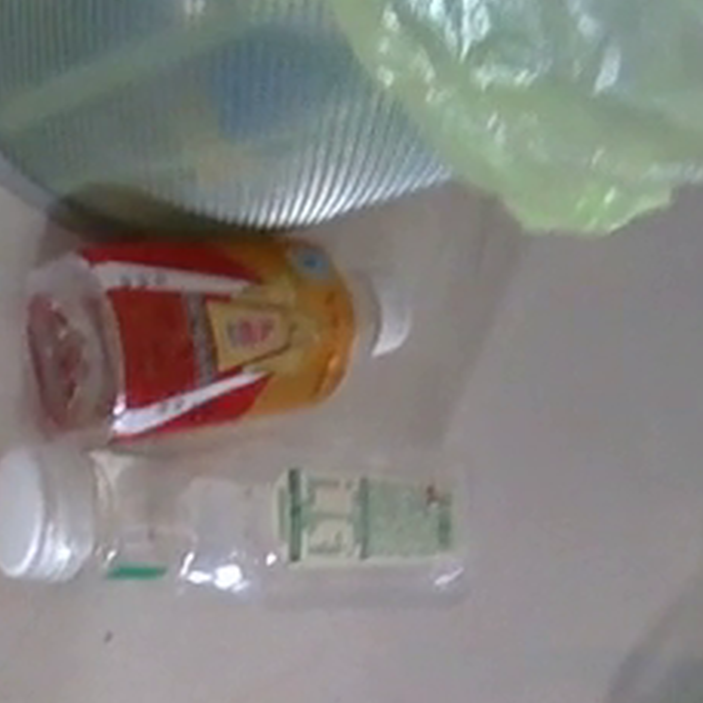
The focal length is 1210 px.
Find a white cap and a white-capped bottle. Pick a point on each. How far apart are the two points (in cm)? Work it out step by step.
White cap: at (44, 483), depth ≈ 34.3 cm
White-capped bottle: at (256, 523), depth ≈ 37.0 cm
Difference across the image ≈ 6.2 cm
Depth difference = 37.0 - 34.3 = 2.7 cm
Total distance = √(difference across the image² + depth difference²) = √(6.2² + 2.7²) = 6.8 cm
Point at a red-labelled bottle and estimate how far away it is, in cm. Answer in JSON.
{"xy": [182, 333], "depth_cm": 35.4}
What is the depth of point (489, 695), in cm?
49.3
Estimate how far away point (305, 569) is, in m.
0.376
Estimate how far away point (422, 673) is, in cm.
47.4
